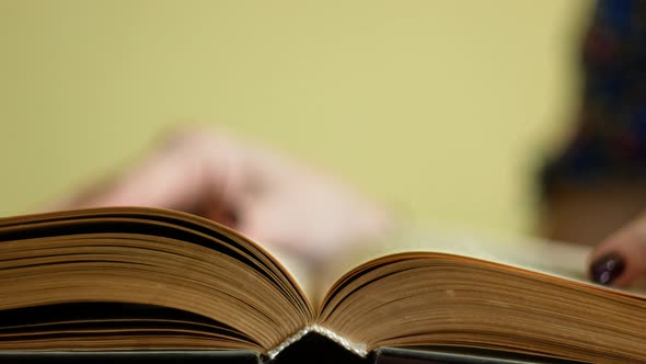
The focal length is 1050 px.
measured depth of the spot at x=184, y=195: 53.0 centimeters
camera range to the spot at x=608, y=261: 40.2 centimeters
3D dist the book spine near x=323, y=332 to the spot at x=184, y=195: 18.7 centimeters
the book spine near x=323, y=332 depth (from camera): 36.2 centimeters
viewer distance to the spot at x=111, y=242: 36.4 centimeters
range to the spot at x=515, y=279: 36.8 centimeters
